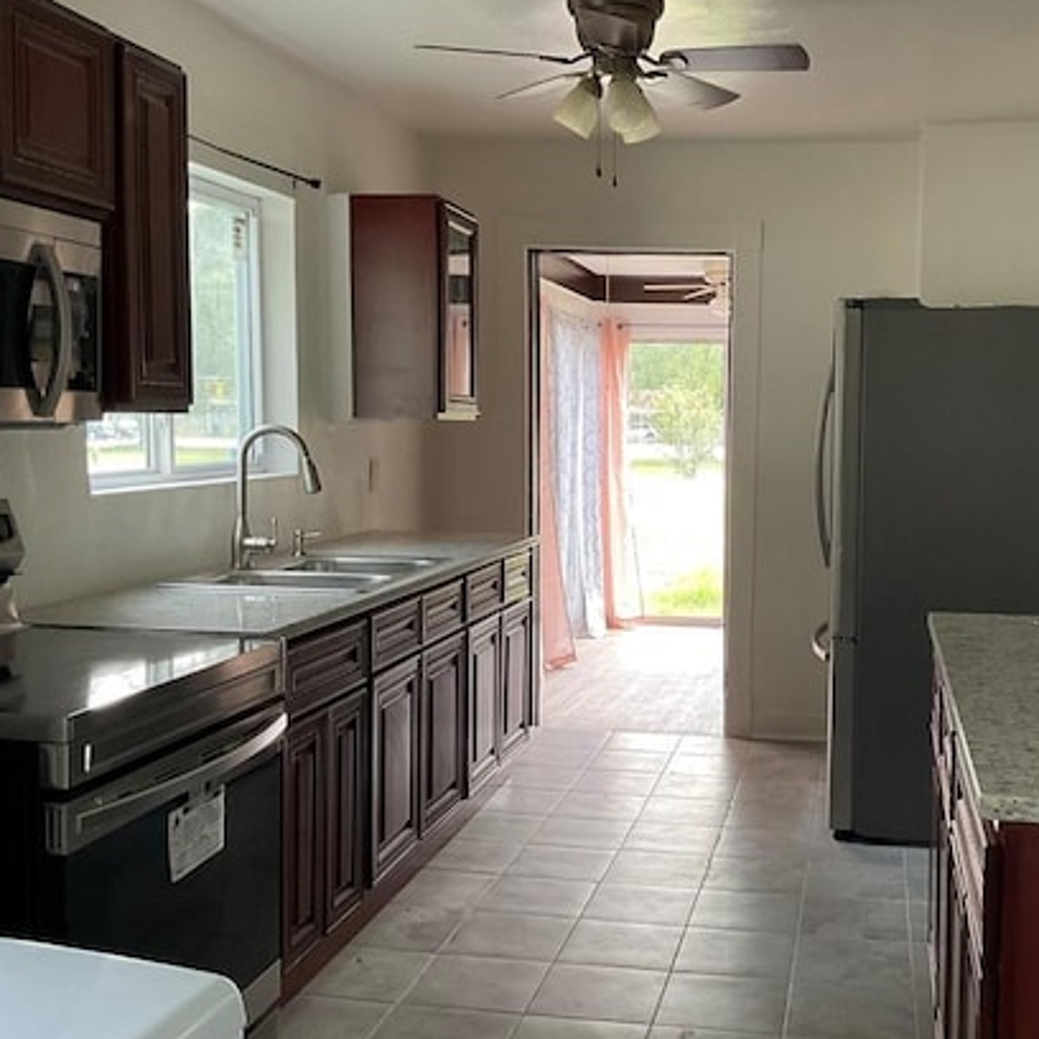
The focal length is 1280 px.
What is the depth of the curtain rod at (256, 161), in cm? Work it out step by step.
Opposite edges: (193, 140), (322, 186)
Real span ≈ 41.9 cm
Span in the image = √((322 - 193)² + (186 - 140)²) = 137 px
Distance from the camera = focal length · real span / span in the image = 1280 · 41.9 / 137 = 391.5 cm
